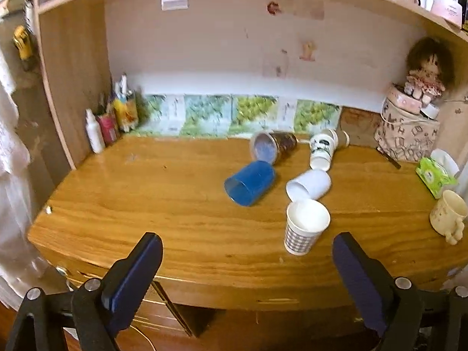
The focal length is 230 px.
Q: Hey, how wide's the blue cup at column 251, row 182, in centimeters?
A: 6.8 centimeters
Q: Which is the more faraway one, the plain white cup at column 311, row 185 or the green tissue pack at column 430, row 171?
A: the green tissue pack
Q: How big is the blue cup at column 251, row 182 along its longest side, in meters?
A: 0.113 meters
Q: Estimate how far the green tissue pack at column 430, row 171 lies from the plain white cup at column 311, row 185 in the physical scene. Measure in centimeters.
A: 42.5 centimeters
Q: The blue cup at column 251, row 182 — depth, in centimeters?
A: 46.5 centimeters
